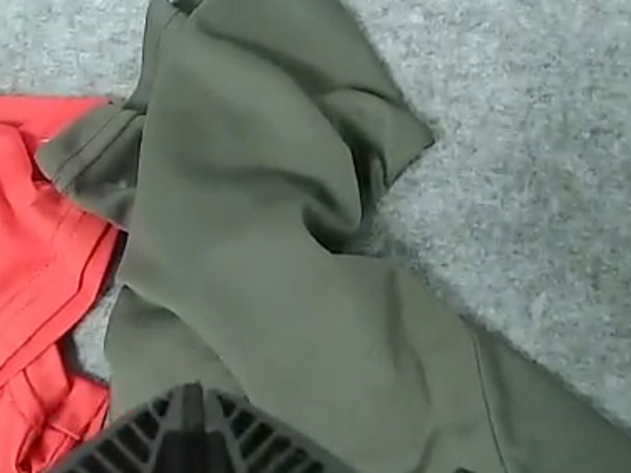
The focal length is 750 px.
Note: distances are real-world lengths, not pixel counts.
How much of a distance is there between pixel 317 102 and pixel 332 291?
0.087 meters

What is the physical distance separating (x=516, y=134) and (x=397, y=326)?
10.1 centimetres

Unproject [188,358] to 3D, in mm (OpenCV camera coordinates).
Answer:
(-45, 43, 263)

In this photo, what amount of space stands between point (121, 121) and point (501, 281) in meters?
0.167

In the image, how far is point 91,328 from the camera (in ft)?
1.057

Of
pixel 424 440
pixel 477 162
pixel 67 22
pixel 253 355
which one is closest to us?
pixel 253 355

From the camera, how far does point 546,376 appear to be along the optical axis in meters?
0.298

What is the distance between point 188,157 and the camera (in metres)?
0.282

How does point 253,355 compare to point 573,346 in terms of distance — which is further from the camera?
point 573,346

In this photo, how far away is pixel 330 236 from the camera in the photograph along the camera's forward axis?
0.281 m

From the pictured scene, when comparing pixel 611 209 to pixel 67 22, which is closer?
pixel 611 209

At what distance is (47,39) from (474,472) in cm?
27.0

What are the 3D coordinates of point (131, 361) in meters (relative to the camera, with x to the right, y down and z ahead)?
(-0.068, 0.046, 0.271)

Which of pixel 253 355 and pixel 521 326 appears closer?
pixel 253 355

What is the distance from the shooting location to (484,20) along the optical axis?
0.333 meters

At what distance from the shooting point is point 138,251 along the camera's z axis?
26.4 centimetres

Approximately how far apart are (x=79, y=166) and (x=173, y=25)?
0.069 meters

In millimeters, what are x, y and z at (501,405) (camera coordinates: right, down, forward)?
(70, 64, 291)

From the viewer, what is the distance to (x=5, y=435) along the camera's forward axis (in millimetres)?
292

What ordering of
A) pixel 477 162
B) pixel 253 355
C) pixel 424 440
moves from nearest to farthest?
pixel 253 355 → pixel 424 440 → pixel 477 162

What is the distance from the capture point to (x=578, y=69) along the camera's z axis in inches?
12.77

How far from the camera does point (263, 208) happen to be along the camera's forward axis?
26.3 centimetres

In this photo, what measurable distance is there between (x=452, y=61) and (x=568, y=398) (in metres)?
0.145
